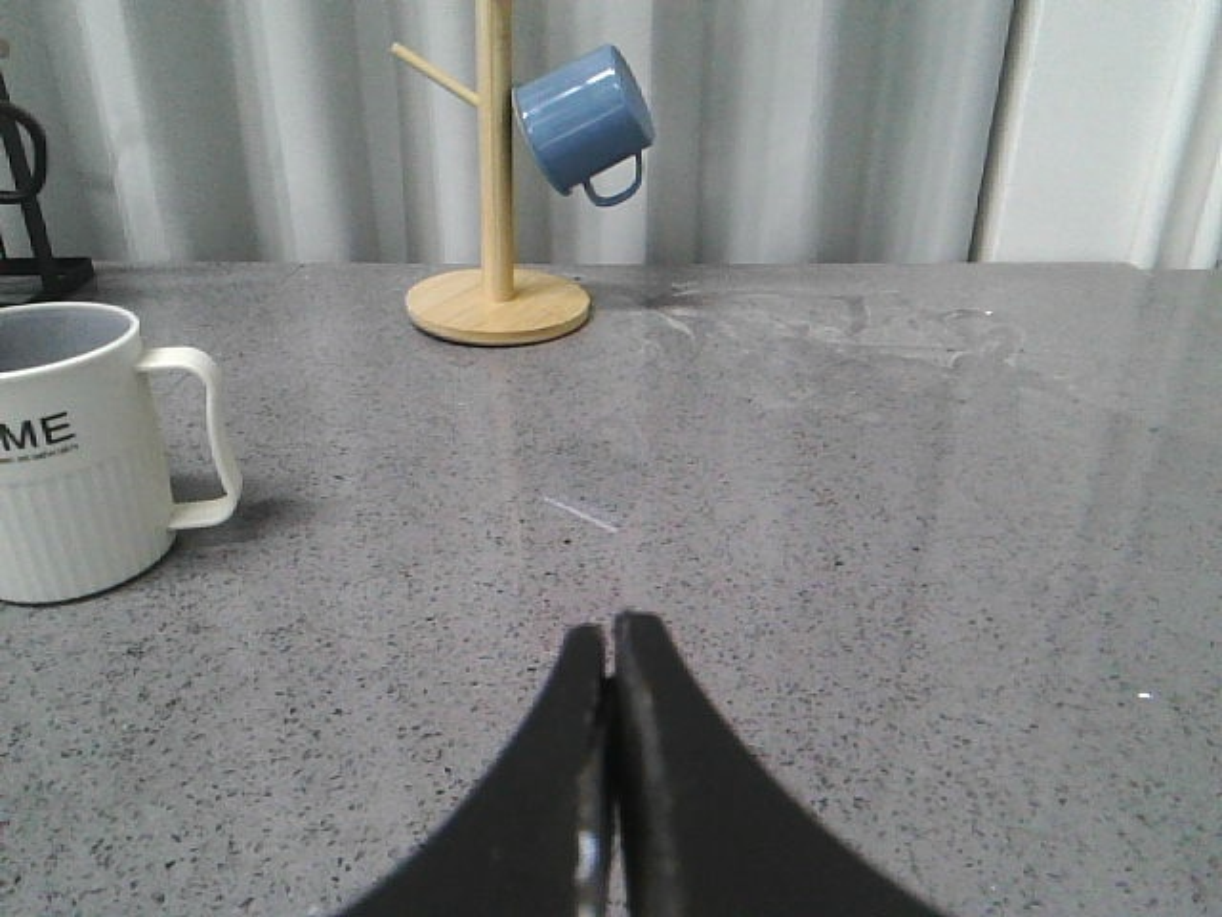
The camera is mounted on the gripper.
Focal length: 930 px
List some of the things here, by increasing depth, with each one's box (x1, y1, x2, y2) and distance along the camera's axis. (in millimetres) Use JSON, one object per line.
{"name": "white mug", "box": [0, 302, 241, 604], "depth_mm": 342}
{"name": "blue mug", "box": [512, 44, 655, 206], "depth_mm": 554}
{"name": "black mug", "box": [0, 99, 48, 204], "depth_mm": 568}
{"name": "wooden mug stand", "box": [391, 0, 590, 346], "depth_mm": 633}
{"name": "black metal stand", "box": [0, 75, 94, 306], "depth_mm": 675}

